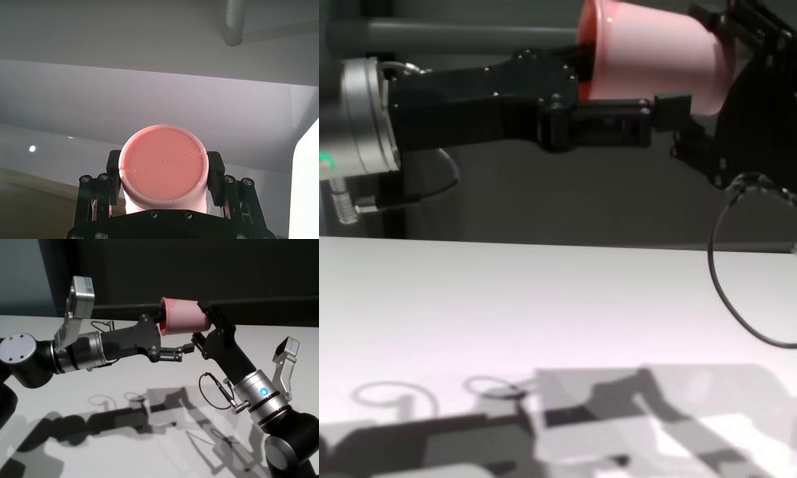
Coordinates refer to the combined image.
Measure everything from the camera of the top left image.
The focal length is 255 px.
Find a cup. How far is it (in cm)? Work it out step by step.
Pixel: (162, 163)
Edges: (118, 168), (208, 168)
Apparent span = 208 - 118 = 90 px
Actual span ≈ 5.3 cm
Distance = focal length · actual span / apparent span = 255 · 5.3 / 90 = 15.0 cm
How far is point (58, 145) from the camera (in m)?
1.230
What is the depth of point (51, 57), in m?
0.807
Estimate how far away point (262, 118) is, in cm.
74.5
